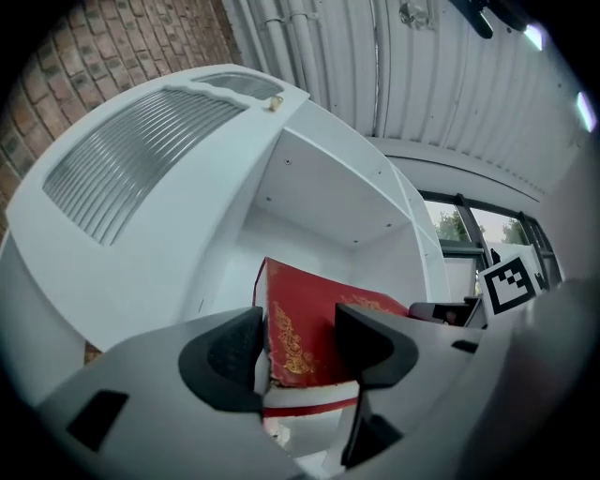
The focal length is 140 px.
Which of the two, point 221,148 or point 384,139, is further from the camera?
point 384,139

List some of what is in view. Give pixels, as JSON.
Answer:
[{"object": "book", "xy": [309, 328]}]

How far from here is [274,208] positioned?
0.403 meters

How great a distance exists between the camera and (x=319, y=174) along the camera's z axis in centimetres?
28.6

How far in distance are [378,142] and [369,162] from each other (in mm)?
1110

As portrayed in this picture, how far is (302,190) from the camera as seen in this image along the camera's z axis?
33.1cm

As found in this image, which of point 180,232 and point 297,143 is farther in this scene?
point 297,143

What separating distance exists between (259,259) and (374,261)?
14.06 inches

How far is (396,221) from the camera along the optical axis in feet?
1.194

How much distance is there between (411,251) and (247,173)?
40.9 centimetres

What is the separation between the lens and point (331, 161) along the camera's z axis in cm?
25.6

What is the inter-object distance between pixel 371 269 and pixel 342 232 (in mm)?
154

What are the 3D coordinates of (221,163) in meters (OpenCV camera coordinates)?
(-0.078, -0.072, 0.117)

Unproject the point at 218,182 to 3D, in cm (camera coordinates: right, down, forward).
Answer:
(-7.4, -4.9, 11.0)

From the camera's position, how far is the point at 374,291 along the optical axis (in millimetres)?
387

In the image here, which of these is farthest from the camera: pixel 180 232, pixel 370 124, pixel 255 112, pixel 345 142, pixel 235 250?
pixel 370 124

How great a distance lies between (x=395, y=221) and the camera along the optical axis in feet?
1.197

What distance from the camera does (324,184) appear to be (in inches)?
11.98
